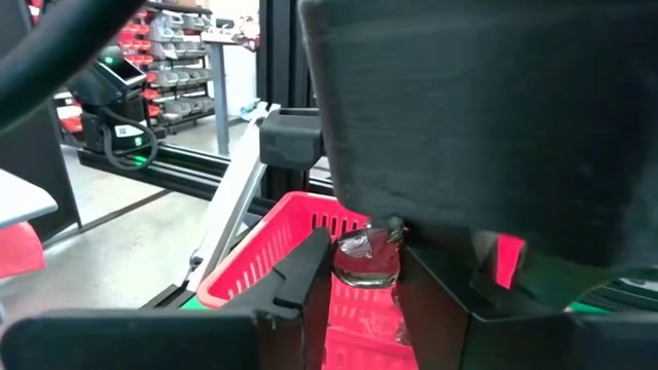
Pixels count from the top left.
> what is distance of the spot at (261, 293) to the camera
2.5 inches
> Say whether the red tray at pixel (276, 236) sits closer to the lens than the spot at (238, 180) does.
yep
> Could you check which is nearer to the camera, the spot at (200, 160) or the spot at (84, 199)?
the spot at (200, 160)
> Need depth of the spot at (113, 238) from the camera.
65.0 inches
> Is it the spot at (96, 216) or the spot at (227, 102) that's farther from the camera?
the spot at (227, 102)
